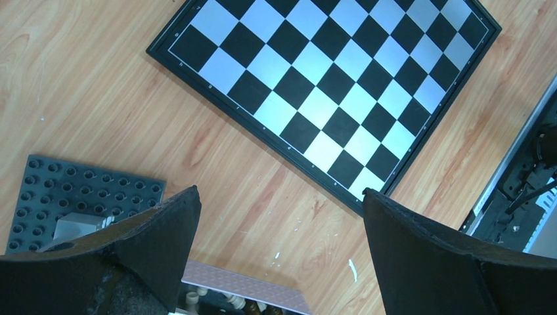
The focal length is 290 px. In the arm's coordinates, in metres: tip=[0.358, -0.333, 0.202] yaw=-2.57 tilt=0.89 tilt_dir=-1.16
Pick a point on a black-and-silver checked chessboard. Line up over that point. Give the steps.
Black-and-silver checked chessboard: pixel (337, 75)
Where the gripper would land: (249, 171)
Offset right in the image ≈ 0.098 m
Offset up in the image ≈ 0.113 m
Image right, in the arm's axes = (cos(yaw), sin(yaw)) = (cos(-2.57), sin(-2.57)) = (-0.841, -0.541)
Image up, in the arm's axes = (-sin(yaw), cos(yaw)) = (0.541, -0.841)
Move = offset right * image right + offset up * image up = 0.098 * (-0.841, -0.541) + 0.113 * (0.541, -0.841) = (-0.021, -0.148) m
Target = tip + move = (0.358, -0.333) + (-0.021, -0.148) = (0.337, -0.481) m
Length of the move = sqrt((-0.021)^2 + (-0.148)^2) = 0.149 m
Already lined up (within 0.02 m)? 0.149 >= 0.02, so no
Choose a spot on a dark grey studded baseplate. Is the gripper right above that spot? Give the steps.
Dark grey studded baseplate: pixel (66, 187)
Where the gripper would land: (249, 171)
Offset right in the image ≈ -0.184 m
Offset up in the image ≈ -0.016 m
Image right, in the arm's axes = (cos(yaw), sin(yaw)) = (cos(-2.57), sin(-2.57)) = (-0.841, -0.541)
Image up, in the arm's axes = (-sin(yaw), cos(yaw)) = (0.541, -0.841)
Move = offset right * image right + offset up * image up = -0.184 * (-0.841, -0.541) + (-0.016) * (0.541, -0.841) = (0.146, 0.113) m
Target = tip + move = (0.358, -0.333) + (0.146, 0.113) = (0.504, -0.220) m
Length of the move = sqrt(0.146^2 + 0.113^2) = 0.185 m
Lined up (within 0.02 m)? 0.185 >= 0.02, so no
